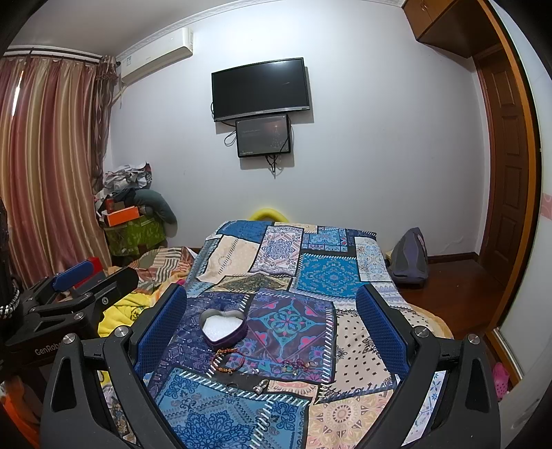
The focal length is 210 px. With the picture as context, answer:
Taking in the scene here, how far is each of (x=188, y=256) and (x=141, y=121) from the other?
59.42 inches

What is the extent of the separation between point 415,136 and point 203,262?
1.689 metres

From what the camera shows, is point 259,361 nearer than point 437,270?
Yes

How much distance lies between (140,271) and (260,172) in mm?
1105

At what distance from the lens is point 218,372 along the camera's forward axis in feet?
1.021

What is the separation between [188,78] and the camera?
4.698 feet

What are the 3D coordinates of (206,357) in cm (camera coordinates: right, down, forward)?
(-12.1, 24.9, 34.6)

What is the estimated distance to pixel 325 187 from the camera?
1.542m

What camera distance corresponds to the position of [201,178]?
1702mm

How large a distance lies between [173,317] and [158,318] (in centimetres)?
1.3

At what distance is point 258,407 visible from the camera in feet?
0.786

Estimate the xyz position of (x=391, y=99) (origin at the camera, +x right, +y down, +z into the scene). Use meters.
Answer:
(0.931, -0.985, 1.210)

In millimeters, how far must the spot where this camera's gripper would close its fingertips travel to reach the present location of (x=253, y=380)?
287

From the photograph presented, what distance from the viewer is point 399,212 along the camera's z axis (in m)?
1.476

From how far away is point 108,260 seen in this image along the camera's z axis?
1.557 meters

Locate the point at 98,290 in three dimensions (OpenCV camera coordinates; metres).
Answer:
(-0.111, 0.041, 0.101)

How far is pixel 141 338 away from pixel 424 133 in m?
1.898

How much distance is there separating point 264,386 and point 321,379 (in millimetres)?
100

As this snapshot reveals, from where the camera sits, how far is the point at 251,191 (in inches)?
65.48

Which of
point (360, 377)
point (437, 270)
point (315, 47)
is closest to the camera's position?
point (360, 377)

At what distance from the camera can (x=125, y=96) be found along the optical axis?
1.568m

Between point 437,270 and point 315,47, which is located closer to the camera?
point 315,47

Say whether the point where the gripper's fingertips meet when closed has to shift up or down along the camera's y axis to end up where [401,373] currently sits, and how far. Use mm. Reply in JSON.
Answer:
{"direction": "down", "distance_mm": 22}

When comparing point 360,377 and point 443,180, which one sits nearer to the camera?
point 360,377

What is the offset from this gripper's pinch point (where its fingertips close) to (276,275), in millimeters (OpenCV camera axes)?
(24, 120, 578)

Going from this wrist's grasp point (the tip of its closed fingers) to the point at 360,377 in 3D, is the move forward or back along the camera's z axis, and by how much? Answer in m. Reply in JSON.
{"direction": "forward", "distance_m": 0.124}

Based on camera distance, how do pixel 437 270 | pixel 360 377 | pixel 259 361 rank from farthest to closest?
1. pixel 437 270
2. pixel 259 361
3. pixel 360 377
